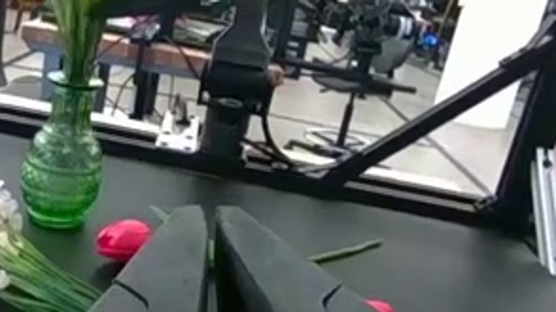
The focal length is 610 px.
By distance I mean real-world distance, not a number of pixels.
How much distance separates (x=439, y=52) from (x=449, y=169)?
1.151m

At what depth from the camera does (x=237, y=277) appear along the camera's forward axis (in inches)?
3.33

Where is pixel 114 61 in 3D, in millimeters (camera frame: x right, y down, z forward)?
(-484, -281, 1761)

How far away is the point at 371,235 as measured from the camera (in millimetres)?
690

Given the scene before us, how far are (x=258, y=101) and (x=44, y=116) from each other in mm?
285

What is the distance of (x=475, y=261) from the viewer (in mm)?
686

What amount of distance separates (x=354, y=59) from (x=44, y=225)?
1.796m

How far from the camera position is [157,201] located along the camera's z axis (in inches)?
24.98

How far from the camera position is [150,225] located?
0.576 m

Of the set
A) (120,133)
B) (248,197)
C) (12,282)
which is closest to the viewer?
(12,282)

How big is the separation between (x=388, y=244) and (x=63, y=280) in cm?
36.3

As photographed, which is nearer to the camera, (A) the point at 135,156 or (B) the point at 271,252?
(B) the point at 271,252

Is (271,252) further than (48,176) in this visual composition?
No

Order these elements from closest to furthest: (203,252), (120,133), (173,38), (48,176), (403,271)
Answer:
(203,252)
(48,176)
(403,271)
(120,133)
(173,38)

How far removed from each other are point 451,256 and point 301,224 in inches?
6.17

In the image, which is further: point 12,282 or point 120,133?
point 120,133

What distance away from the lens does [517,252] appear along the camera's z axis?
74.8 cm

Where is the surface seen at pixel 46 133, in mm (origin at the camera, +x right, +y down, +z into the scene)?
(-204, -20, 515)

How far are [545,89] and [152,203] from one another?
471mm

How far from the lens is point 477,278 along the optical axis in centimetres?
64.9

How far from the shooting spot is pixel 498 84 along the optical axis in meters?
0.771

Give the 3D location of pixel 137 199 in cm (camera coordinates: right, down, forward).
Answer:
(-14.7, 4.5, 62.8)

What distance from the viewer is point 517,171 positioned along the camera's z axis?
786 mm
